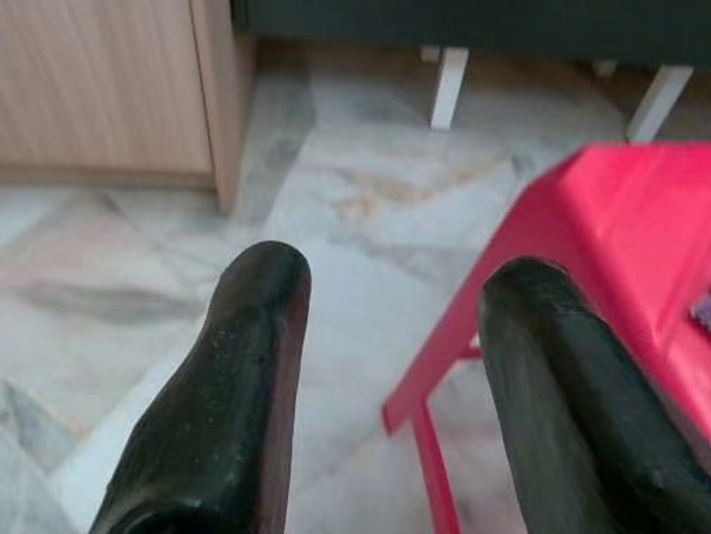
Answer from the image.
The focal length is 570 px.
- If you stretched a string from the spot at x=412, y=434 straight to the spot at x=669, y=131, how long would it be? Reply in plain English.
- My estimate is 86.9 centimetres.
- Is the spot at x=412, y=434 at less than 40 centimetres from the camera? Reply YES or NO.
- NO
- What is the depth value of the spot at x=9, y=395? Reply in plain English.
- 67.8 centimetres, roughly.
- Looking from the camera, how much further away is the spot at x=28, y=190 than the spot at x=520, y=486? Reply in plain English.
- Something like 79.5 centimetres.
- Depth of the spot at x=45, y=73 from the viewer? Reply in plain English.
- Roughly 68.8 centimetres from the viewpoint.
